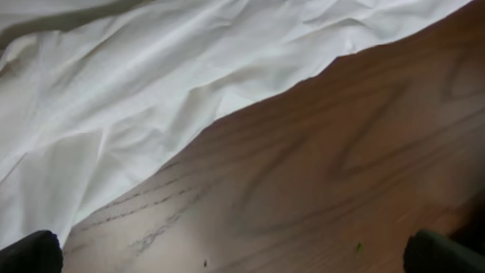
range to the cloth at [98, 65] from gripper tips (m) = 0.13
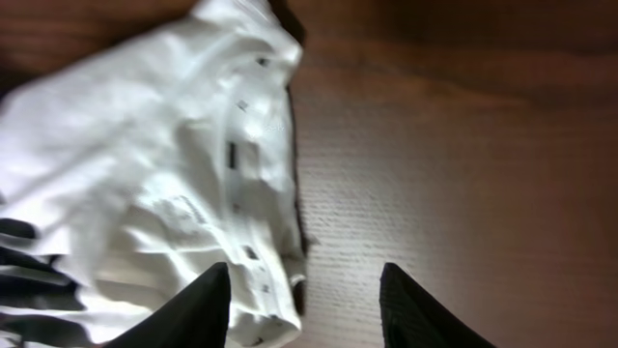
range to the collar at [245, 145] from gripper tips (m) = 0.10
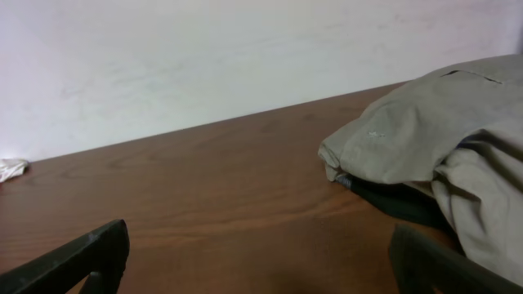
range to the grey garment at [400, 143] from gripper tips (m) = 0.20
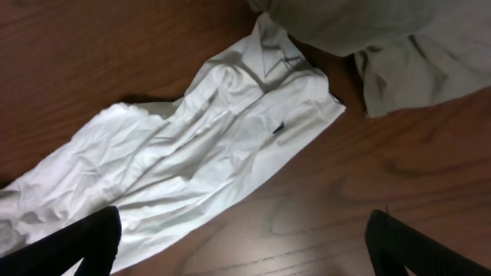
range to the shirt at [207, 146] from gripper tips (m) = 0.22
